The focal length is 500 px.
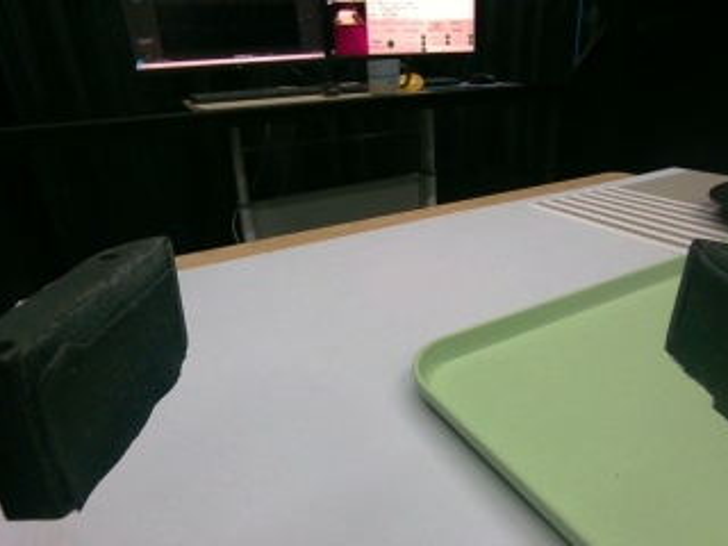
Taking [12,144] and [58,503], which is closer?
[58,503]

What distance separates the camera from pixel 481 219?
21.14 inches

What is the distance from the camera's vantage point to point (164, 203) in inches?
77.32

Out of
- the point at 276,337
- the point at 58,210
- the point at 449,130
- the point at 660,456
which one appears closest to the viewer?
the point at 660,456

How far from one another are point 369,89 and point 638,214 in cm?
115.0

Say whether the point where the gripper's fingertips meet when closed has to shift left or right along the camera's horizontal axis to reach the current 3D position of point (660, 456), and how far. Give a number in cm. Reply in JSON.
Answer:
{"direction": "right", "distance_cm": 11.1}

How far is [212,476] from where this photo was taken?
220 millimetres

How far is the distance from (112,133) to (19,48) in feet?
3.016

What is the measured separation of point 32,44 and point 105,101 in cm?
25.6

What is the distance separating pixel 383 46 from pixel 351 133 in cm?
51.3

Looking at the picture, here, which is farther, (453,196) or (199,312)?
(453,196)

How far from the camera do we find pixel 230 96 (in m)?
1.476

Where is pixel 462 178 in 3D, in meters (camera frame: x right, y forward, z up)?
(0.451, 2.216, 0.427)

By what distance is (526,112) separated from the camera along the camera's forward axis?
86.15 inches

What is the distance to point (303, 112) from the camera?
1.271 m

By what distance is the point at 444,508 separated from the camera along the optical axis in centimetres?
19.2

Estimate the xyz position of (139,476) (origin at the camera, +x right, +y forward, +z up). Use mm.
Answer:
(-99, 223, -90)

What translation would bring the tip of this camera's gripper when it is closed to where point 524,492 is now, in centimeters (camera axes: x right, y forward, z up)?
(4.5, 7.4, -8.2)

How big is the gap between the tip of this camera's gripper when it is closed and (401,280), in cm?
28.7

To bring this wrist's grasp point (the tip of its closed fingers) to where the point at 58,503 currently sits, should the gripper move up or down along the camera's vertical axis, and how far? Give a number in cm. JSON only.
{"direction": "down", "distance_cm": 2.8}

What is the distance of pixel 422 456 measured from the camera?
219 mm

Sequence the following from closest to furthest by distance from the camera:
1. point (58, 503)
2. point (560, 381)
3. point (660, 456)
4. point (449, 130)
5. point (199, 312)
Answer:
point (58, 503) < point (660, 456) < point (560, 381) < point (199, 312) < point (449, 130)

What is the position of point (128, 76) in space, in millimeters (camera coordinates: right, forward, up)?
(-834, 1797, 700)

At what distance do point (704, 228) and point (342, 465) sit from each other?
0.440 meters

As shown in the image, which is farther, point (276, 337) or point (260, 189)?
point (260, 189)

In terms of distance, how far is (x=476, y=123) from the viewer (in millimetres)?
2142

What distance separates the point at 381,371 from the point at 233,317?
13.1 centimetres
